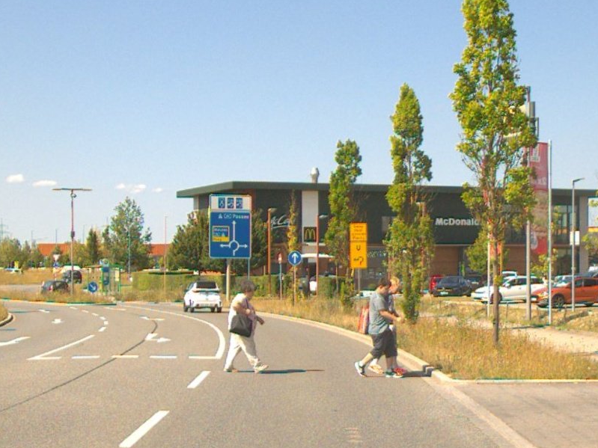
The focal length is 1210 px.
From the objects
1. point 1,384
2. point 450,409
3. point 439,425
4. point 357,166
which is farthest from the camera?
point 357,166

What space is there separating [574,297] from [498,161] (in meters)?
35.4

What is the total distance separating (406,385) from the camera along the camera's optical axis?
17787mm

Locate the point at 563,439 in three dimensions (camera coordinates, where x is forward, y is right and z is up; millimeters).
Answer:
(11744, 2583, -2008)

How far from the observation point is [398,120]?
33.8 m

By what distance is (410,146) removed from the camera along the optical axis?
33822 millimetres

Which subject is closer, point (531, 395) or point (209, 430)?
point (209, 430)

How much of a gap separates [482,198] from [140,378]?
774 cm

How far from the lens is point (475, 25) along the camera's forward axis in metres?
22.7

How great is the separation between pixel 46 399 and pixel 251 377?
178 inches

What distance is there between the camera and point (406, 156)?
3430cm

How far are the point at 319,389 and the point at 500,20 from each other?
28.4 ft

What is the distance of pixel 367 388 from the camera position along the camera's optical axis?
17.3 m

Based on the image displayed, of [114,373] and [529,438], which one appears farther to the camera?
[114,373]

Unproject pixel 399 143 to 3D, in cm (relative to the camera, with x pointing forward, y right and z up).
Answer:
(3399, 280, 213)

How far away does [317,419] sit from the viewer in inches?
527

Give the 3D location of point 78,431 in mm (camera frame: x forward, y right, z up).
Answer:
(11983, -2194, -1983)

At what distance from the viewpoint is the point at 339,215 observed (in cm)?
4432

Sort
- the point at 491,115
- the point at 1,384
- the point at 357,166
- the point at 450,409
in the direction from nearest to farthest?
the point at 450,409, the point at 1,384, the point at 491,115, the point at 357,166

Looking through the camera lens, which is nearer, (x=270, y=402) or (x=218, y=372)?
(x=270, y=402)

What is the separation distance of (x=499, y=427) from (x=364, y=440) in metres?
1.96

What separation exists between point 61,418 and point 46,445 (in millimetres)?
2210

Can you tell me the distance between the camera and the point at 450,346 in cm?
2310
